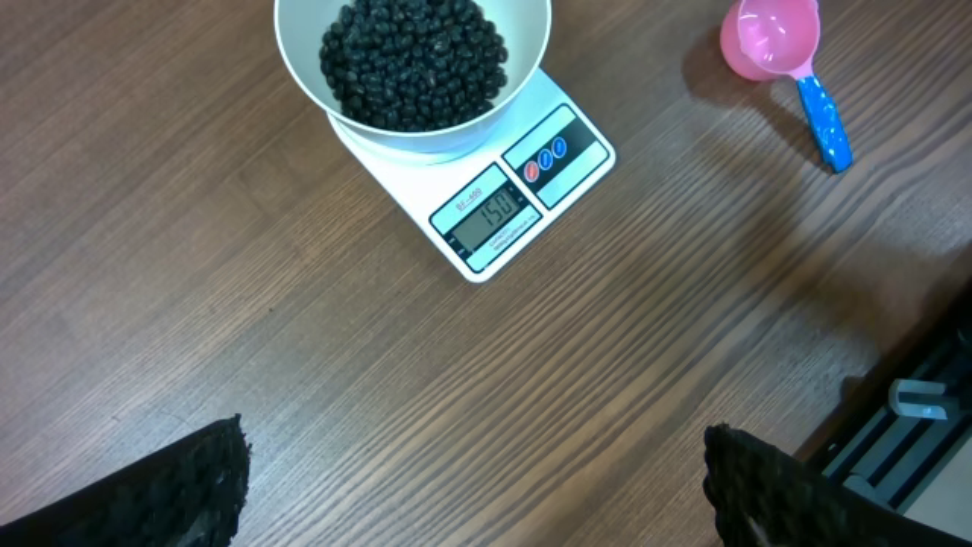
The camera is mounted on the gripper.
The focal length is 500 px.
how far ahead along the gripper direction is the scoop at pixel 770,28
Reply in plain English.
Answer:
0.361 m forward.
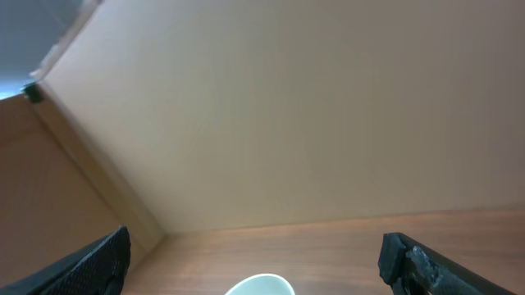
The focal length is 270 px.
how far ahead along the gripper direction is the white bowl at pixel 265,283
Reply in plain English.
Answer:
0.266 m forward.
